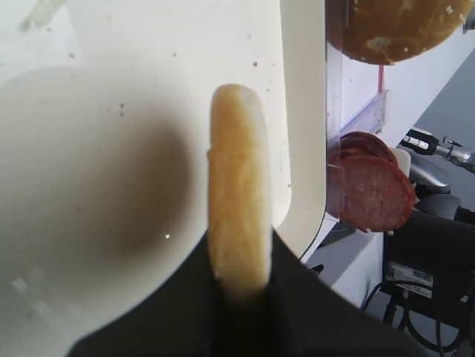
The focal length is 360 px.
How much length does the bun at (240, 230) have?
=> 5 cm
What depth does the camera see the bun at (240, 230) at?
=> 8 cm
